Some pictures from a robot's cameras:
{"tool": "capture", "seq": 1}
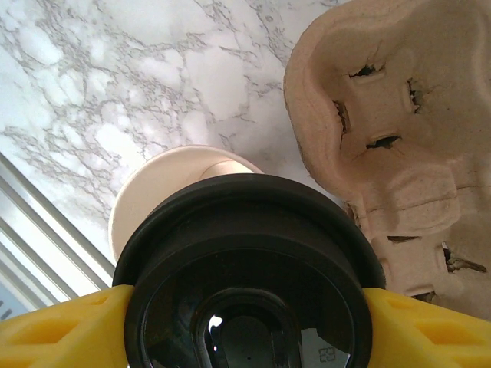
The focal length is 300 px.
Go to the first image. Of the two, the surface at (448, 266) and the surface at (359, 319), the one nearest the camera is the surface at (359, 319).
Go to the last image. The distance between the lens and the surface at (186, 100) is 237mm.
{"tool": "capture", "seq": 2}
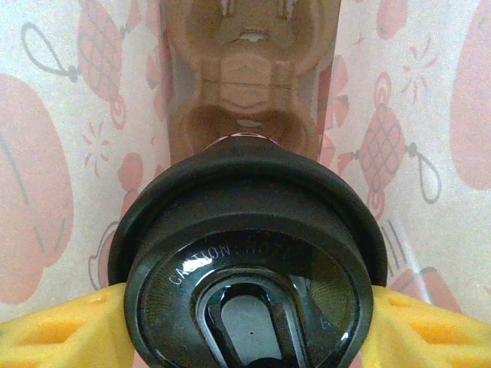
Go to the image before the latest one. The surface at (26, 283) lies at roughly 280mm from the camera.
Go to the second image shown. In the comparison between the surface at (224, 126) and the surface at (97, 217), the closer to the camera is the surface at (97, 217).
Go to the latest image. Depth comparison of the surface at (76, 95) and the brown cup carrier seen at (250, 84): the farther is the brown cup carrier seen at (250, 84).
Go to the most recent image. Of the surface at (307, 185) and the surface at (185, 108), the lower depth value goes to the surface at (307, 185).
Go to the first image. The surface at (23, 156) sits 260mm from the camera.
